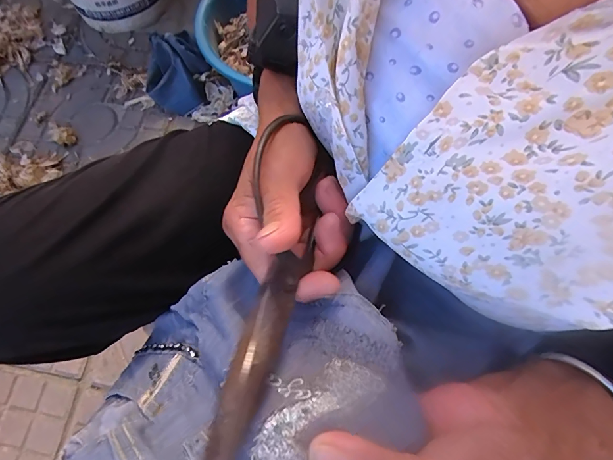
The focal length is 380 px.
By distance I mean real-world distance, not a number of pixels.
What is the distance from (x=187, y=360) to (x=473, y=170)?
0.216 meters

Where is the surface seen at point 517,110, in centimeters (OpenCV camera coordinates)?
(8.5, -4.9, 16.6)

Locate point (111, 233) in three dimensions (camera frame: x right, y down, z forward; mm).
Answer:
(-134, 2, 247)

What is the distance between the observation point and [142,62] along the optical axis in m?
0.761

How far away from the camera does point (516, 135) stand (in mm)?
166

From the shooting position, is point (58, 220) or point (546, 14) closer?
point (546, 14)

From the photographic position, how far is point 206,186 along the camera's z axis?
29.1cm

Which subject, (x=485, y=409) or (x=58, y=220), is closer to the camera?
(x=485, y=409)

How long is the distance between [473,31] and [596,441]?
7.52 inches

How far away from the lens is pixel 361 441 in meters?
0.166

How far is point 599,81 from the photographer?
0.146 meters

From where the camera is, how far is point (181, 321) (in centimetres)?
28.4

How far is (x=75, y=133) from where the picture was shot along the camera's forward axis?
2.214ft

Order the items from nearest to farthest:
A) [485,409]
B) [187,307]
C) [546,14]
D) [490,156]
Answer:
[546,14] → [490,156] → [485,409] → [187,307]

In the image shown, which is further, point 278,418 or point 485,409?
point 485,409

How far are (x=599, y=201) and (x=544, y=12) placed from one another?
7.6cm

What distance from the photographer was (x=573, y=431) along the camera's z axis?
0.615 feet

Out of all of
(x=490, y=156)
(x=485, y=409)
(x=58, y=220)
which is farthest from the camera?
(x=58, y=220)

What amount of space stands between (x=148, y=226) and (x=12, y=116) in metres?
0.665

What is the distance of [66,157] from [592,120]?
2.479 ft

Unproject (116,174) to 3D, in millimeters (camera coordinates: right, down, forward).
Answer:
(-140, -41, 265)

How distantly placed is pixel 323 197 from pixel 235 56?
53.5 centimetres

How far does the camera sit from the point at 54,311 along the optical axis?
9.10 inches
